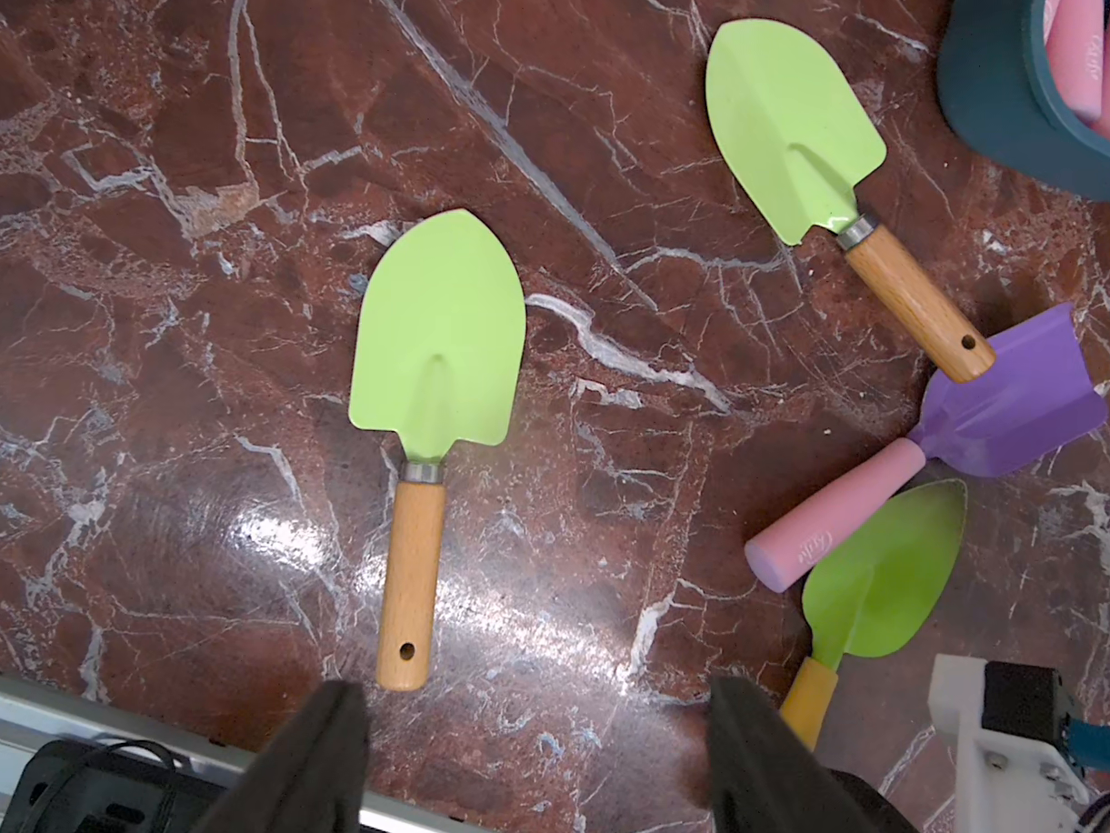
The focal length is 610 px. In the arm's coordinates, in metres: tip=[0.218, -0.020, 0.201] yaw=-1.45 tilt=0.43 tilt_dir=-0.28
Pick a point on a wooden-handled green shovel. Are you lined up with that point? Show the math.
Wooden-handled green shovel: pixel (434, 350)
Spot straight below the gripper: (459, 448)
Error right in the image ~ -0.012 m
Error up in the image ~ 0.043 m
Image right, in the arm's axes = (cos(yaw), sin(yaw)) = (cos(-1.45), sin(-1.45)) = (0.121, -0.993)
Image up, in the arm's axes = (-sin(yaw), cos(yaw)) = (0.993, 0.121)
Move = error right * image right + error up * image up = -0.012 * (0.121, -0.993) + 0.043 * (0.993, 0.121) = (0.041, 0.017) m
New position = tip + move = (0.218, -0.020) + (0.041, 0.017) = (0.259, -0.003) m
Distance to move = sqrt(0.041**2 + 0.017**2) = 0.044 m
Lined up (within 0.02 m)? 0.044 >= 0.02, so no
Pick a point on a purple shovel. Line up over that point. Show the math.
Purple shovel: pixel (1015, 406)
Spot straight below the gripper: (459, 448)
Error right in the image ~ 0.289 m
Error up in the image ~ 0.013 m
Image right, in the arm's axes = (cos(yaw), sin(yaw)) = (cos(-1.45), sin(-1.45)) = (0.121, -0.993)
Image up, in the arm's axes = (-sin(yaw), cos(yaw)) = (0.993, 0.121)
Move = error right * image right + error up * image up = 0.289 * (0.121, -0.993) + 0.013 * (0.993, 0.121) = (0.048, -0.285) m
New position = tip + move = (0.218, -0.020) + (0.048, -0.285) = (0.266, -0.305) m
Distance to move = sqrt(0.048**2 + (-0.285)**2) = 0.289 m
Already lined up (within 0.02 m)? 0.289 >= 0.02, so no
